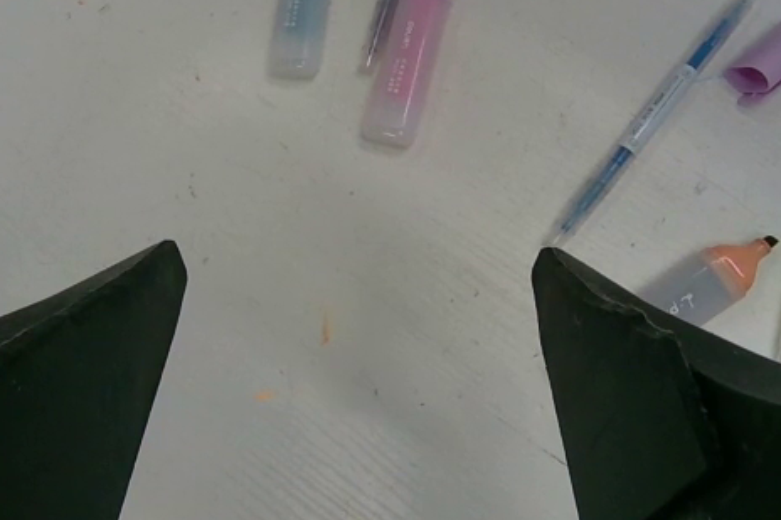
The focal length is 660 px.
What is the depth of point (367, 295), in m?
0.285
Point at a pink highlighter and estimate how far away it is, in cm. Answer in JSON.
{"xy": [409, 46], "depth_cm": 30.1}
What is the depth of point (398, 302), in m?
0.283
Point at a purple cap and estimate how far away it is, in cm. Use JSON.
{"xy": [780, 54], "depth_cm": 27.4}
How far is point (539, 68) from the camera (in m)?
0.304
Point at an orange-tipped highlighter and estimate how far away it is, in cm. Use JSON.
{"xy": [712, 278], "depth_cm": 25.9}
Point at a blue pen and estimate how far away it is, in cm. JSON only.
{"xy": [653, 113], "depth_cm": 28.7}
